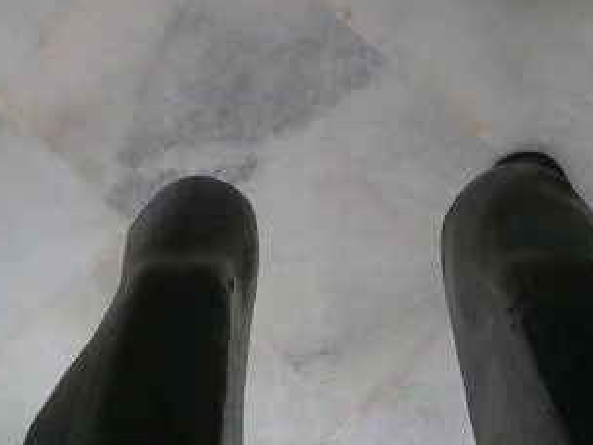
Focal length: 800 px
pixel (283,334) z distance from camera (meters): 0.637
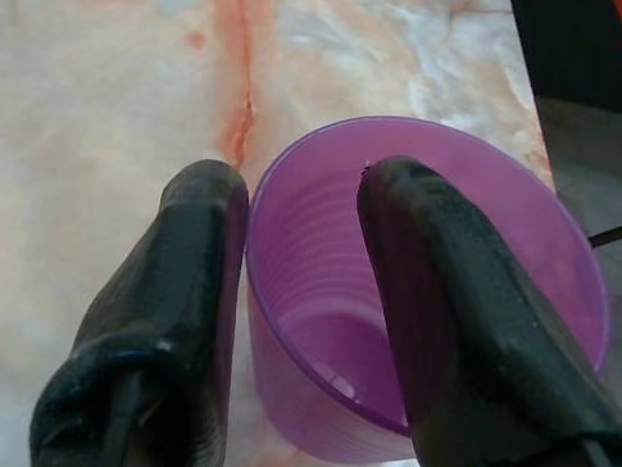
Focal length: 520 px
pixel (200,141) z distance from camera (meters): 0.221
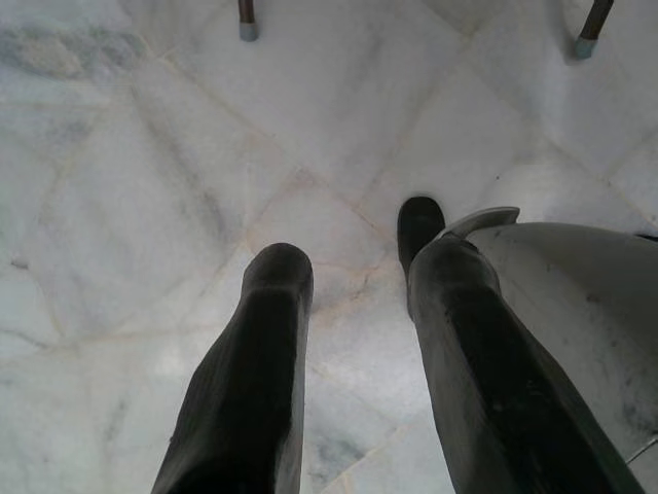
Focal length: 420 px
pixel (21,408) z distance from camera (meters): 0.704
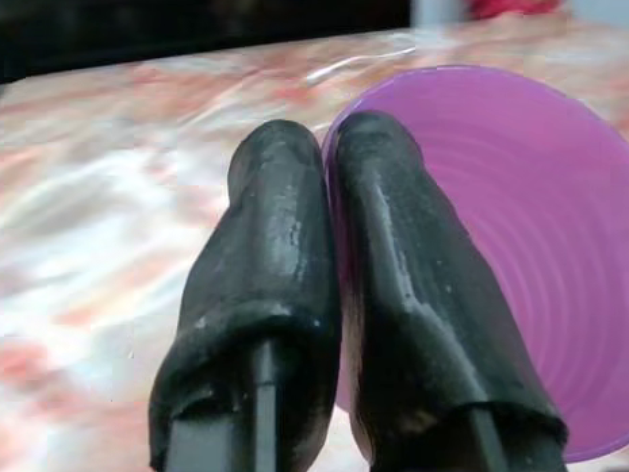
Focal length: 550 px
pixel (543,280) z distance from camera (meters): 0.128
